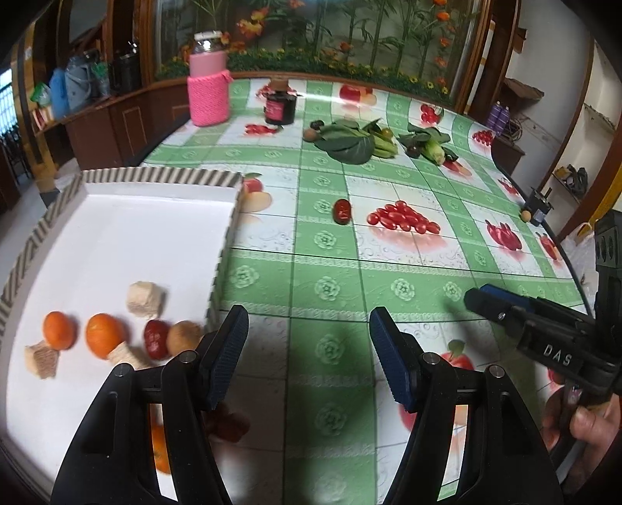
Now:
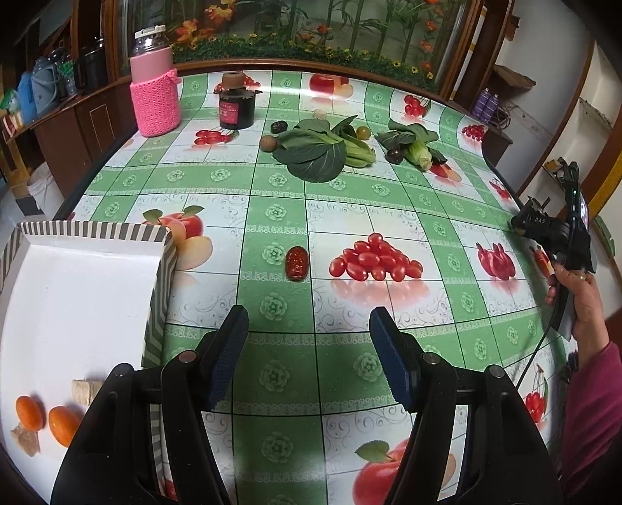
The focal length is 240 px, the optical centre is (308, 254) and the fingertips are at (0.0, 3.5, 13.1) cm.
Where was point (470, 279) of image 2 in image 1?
[481, 243]
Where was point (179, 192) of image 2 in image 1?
[239, 163]
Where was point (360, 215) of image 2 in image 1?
[388, 188]
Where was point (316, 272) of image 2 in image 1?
[356, 220]
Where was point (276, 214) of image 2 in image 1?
[322, 182]
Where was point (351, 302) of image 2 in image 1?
[385, 242]
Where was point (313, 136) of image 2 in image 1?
[348, 131]
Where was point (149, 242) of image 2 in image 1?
[222, 188]
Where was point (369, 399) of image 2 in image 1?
[406, 314]
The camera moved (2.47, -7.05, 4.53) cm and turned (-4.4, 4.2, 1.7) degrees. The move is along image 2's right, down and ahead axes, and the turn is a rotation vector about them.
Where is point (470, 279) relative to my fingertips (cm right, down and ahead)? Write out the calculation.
In image 1: (481, 243)
Lens distortion: too large to triangulate
Depth by eye ≈ 22.6 cm
Right of the camera ≈ 18.4 cm
Down from the camera ≈ 2.9 cm
Offset = (right, down, depth) − fingertips = (18.4, 2.9, 22.6) − (0.0, 3.5, 13.1) = (18.4, -0.6, 9.5) cm
Between the fingers? no
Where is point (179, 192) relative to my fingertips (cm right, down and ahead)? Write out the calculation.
In image 1: (239, 163)
Lens distortion: significant, but it mostly cancels in the depth
Without the rotation = (239, 163) rotated by (4.4, -4.2, -1.7) degrees = (214, 141)
Disparity in y = 141 − 192 = -51 px
Pixels from centre = 141 − 254 = -113 px
Depth = (focal length × move down − pixels from centre × move ahead) ÷ disparity = (240 × (-7.05) − (-113) × 4.53) ÷ (-51) = (-1692 − (-511.89)) ÷ (-51) = -1180.11 ÷ (-51) = 23.1 cm
Right of the camera ≈ -14.2 cm
Down from the camera ≈ -6.8 cm
Offset = (right, down, depth) − fingertips = (-14.2, -6.8, 23.1) − (0.0, 3.5, 13.1) = (-14.2, -10.3, 10.0) cm
Between the fingers? no
